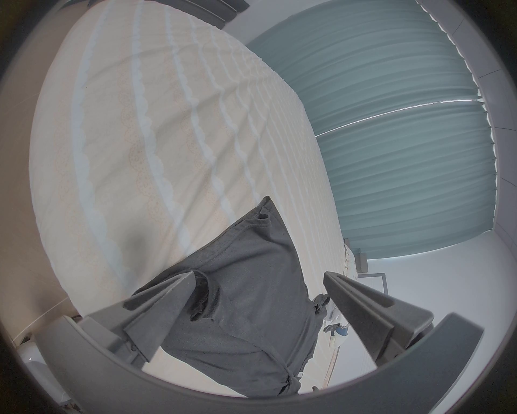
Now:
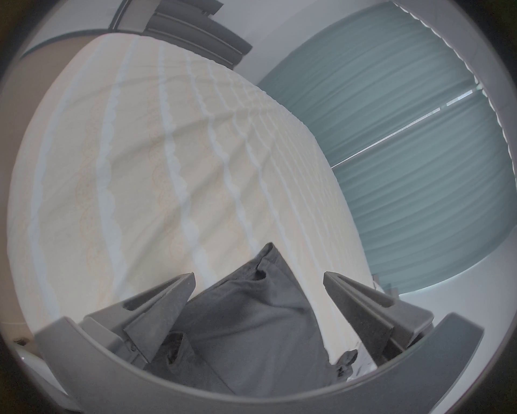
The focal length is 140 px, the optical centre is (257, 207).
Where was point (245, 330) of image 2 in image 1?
[255, 256]
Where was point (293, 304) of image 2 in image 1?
[283, 241]
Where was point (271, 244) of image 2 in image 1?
[268, 197]
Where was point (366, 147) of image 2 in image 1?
[352, 122]
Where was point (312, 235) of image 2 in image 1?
[295, 195]
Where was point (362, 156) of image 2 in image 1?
[347, 130]
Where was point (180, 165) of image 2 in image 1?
[204, 134]
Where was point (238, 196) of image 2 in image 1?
[245, 160]
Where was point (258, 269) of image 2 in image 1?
[260, 213]
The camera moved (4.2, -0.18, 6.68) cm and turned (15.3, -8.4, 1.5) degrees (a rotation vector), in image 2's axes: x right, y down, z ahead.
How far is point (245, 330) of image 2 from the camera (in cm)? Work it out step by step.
Same point in image 1: (255, 256)
Lens distortion: too large to triangulate
Depth by eye ≈ 12.2 cm
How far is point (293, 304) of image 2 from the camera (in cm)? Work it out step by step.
Same point in image 1: (283, 241)
Lens distortion: too large to triangulate
Depth by eye ≈ 17.9 cm
